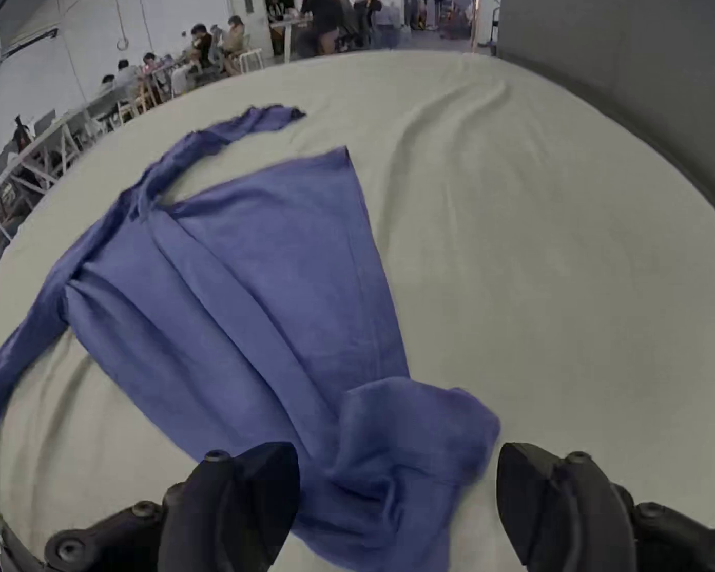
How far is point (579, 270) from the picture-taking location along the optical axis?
6.76 inches

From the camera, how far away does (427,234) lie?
20.8 cm

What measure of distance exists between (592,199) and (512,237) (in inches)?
5.32

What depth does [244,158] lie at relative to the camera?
13.23 inches

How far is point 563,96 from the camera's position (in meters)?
0.496

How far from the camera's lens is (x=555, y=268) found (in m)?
0.176

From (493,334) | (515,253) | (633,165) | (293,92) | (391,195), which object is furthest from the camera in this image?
(293,92)

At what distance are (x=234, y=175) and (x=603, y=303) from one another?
1.228 ft

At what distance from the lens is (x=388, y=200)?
0.769ft

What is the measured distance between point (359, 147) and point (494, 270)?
21.6 centimetres

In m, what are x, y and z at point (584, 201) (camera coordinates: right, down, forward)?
(0.220, -0.091, 0.224)

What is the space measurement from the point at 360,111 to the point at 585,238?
0.358 meters

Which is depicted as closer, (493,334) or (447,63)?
(493,334)

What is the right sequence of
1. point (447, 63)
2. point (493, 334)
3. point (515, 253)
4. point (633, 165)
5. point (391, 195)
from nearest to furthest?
point (493, 334), point (515, 253), point (391, 195), point (633, 165), point (447, 63)

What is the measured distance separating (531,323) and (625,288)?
10.0 centimetres

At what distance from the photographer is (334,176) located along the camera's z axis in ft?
0.883

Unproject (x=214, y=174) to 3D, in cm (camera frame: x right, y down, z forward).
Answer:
(-17.9, -13.9, 32.3)

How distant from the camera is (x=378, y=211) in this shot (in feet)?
0.730

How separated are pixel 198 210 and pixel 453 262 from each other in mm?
250

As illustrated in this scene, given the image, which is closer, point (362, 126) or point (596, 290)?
point (596, 290)

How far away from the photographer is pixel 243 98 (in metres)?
0.596

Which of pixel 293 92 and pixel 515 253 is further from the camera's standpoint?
pixel 293 92

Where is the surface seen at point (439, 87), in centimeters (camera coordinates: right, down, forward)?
(14.6, -39.9, 48.0)
